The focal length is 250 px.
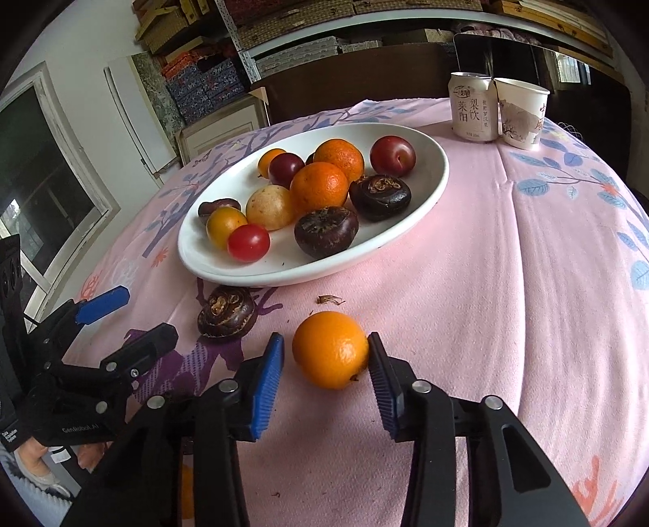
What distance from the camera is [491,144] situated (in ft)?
0.74

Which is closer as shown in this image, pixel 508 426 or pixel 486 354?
pixel 508 426

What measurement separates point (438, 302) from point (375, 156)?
0.14 metres

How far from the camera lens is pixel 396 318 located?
134 millimetres

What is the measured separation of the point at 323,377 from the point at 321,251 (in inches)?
3.06

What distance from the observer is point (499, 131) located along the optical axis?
0.24 m

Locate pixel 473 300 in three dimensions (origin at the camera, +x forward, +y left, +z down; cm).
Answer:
(12.4, -8.3, 1.3)

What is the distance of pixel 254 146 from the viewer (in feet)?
1.43

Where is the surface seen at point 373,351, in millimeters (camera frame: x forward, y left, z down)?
(103, -20, 32)

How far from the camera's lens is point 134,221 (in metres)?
0.40

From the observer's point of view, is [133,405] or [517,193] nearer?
[133,405]

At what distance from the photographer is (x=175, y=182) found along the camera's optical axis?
476mm

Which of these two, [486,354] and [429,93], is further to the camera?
[429,93]

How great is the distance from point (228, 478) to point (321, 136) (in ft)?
1.10

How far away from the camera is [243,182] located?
0.28 metres

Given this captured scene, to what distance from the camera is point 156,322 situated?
19.1 cm

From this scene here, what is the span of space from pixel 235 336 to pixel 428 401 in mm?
118
